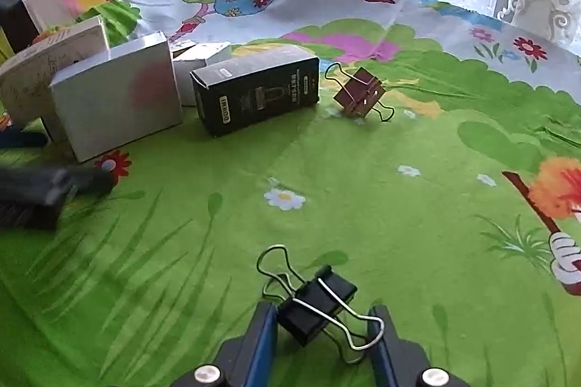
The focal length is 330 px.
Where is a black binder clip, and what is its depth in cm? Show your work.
Pixel: (311, 306)
Edges: (287, 330), (341, 276)
Span in the image = sqrt((341 - 287)^2 + (330 - 276)^2) = 76 px
True span ≈ 2.8 cm
Distance = focal length * true span / span in the image = 330 * 2.8 / 76 = 12.2 cm
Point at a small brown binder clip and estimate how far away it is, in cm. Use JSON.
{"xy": [359, 96], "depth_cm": 22.0}
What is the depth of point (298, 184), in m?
0.181
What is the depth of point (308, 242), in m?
0.155
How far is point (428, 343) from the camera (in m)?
0.124
